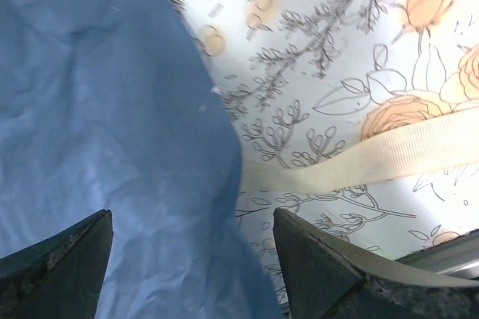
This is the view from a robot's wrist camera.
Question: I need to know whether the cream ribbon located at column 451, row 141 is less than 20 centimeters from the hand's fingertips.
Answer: yep

